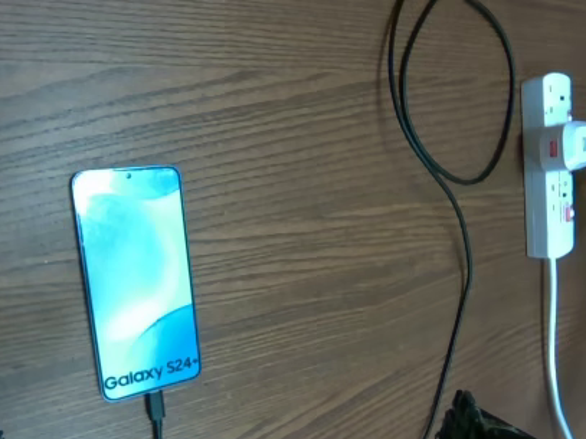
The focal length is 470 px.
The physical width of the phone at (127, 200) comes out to 7 centimeters.
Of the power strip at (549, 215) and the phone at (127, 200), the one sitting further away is the power strip.
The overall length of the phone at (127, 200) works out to 16 centimeters.
